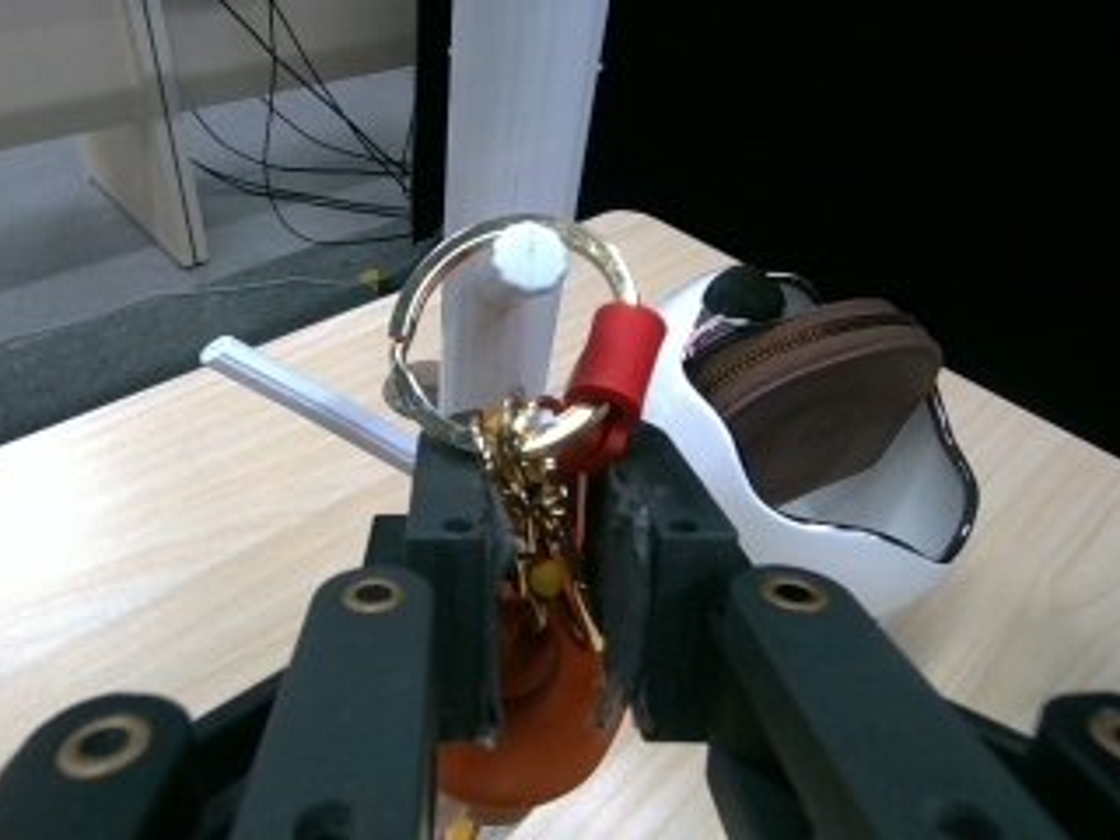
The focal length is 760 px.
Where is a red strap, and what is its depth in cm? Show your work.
Position in the image: (628, 330)
Edge pixels: (583, 471), (631, 306)
Size in the image = sqrt((631 - 583)^2 + (471 - 306)^2) = 172 px
True size ≈ 2.4 cm
Distance from the camera = focal length * true size / size in the image = 760 * 2.4 / 172 = 10.6 cm
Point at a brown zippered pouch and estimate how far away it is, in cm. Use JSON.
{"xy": [813, 379], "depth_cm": 23.8}
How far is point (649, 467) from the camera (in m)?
0.094
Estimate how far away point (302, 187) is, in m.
2.052
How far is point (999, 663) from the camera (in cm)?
29.1
